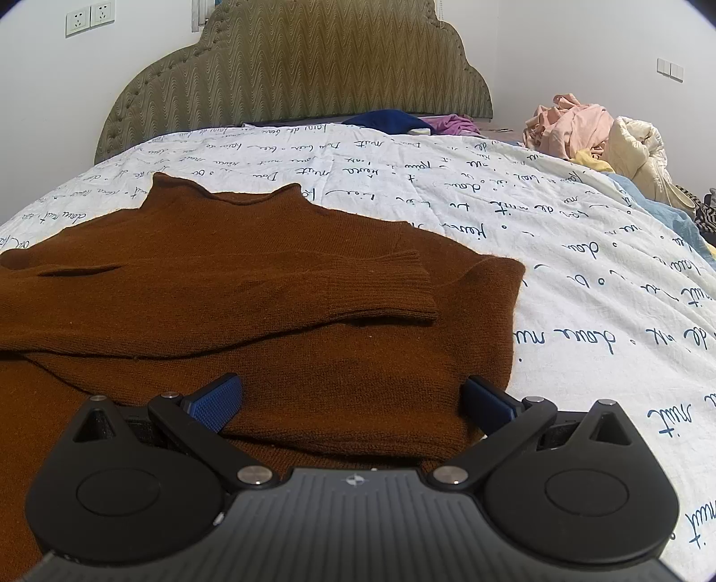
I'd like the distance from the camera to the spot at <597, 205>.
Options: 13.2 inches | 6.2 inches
13.2 inches
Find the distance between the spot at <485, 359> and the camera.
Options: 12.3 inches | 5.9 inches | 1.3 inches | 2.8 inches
5.9 inches
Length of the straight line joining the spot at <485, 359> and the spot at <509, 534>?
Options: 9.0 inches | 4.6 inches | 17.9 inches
4.6 inches
